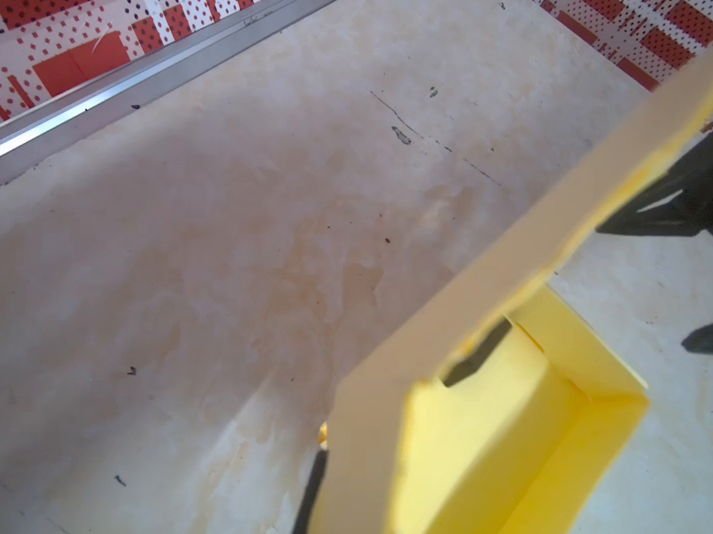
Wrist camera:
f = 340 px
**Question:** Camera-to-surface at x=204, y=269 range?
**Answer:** 21.1 cm.

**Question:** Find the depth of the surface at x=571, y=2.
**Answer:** 53.8 cm.

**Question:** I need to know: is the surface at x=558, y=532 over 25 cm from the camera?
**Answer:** No.

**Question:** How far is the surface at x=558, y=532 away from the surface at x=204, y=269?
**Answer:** 23.5 cm.

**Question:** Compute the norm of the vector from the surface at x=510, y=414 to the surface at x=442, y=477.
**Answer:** 6.0 cm.

